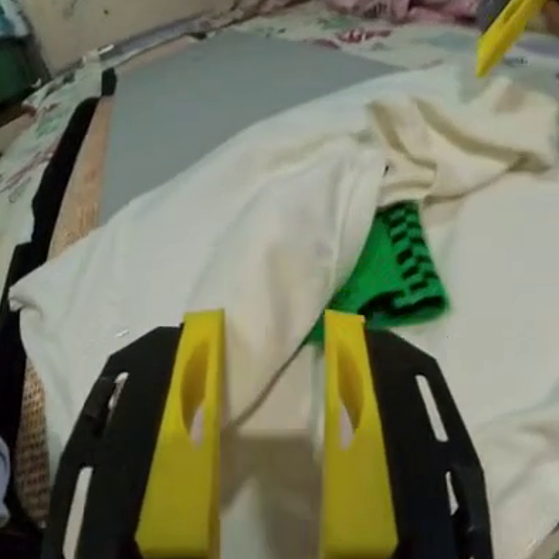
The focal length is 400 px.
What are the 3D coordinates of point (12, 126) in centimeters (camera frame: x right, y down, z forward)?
(-183.0, -108.0, 227.2)

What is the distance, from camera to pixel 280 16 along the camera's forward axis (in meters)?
2.099

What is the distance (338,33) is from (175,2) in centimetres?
232.9

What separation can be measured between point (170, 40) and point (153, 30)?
77.2cm

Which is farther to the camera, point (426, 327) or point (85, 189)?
point (85, 189)

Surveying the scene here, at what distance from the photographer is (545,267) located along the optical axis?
0.955 ft

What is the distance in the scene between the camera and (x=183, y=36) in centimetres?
234.4

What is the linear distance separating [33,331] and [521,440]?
475 mm

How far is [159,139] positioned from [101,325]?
583 millimetres

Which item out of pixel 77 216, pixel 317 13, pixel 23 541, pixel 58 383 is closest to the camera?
pixel 23 541

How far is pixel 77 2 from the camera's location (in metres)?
2.599

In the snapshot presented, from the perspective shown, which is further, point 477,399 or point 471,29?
point 471,29

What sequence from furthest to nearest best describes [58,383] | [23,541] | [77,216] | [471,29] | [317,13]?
[317,13] → [471,29] → [77,216] → [58,383] → [23,541]

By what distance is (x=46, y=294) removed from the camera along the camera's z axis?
40.8cm

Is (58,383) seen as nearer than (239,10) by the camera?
Yes

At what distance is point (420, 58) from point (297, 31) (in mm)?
862

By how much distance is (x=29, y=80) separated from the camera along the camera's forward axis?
258.0cm

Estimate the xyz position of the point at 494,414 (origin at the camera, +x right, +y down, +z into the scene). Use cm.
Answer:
(13.9, 8.5, 22.4)

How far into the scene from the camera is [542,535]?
0.599ft

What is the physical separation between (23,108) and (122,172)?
2.320 metres

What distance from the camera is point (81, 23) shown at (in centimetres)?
270.5

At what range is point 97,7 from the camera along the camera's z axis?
8.790 ft

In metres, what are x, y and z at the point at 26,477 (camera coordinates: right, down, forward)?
(-0.229, 0.175, 0.286)
